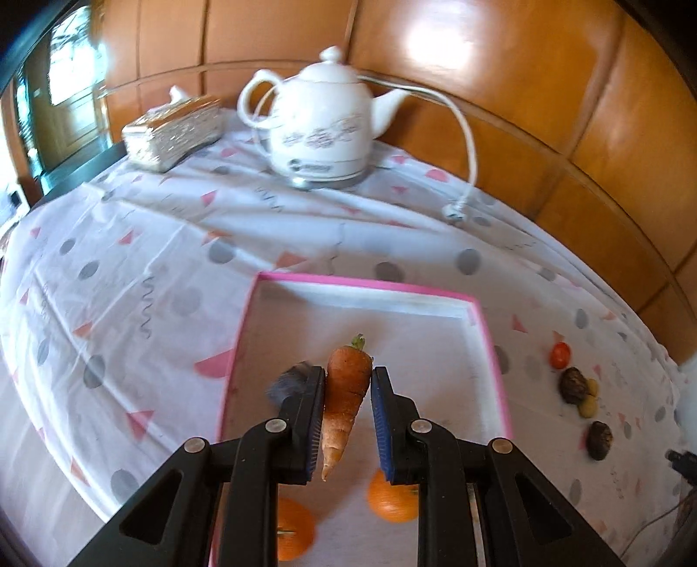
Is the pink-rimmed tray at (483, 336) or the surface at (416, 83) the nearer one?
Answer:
the pink-rimmed tray at (483, 336)
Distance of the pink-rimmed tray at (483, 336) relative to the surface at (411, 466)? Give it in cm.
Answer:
16.8 cm
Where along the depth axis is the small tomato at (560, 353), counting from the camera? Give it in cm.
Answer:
22.4 cm
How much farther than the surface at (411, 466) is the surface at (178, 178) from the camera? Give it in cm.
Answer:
25.0 cm
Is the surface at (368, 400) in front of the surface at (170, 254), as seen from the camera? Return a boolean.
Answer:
true
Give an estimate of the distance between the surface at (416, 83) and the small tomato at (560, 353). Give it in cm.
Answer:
42.7 cm
